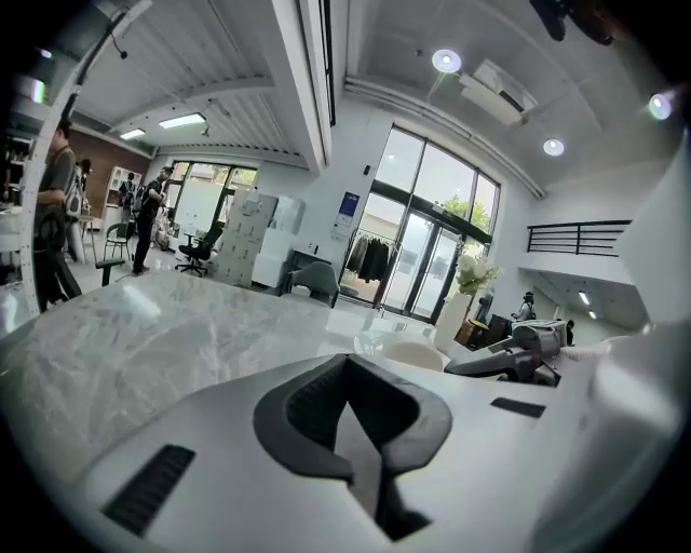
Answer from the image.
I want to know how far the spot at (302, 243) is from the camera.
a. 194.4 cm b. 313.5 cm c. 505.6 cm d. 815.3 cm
b
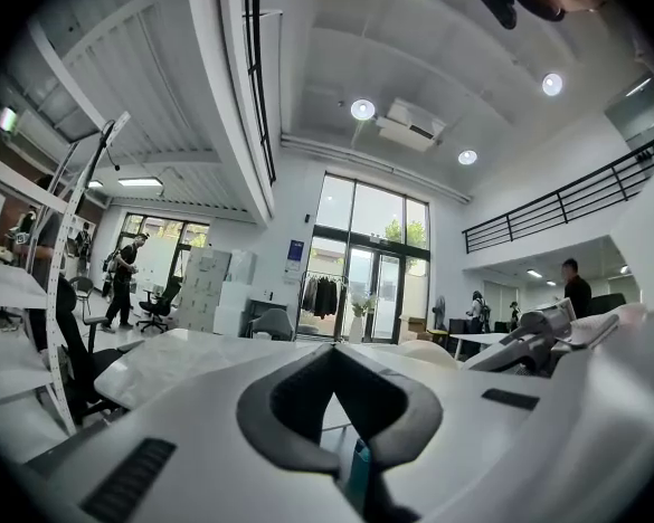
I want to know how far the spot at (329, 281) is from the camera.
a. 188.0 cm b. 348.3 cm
b
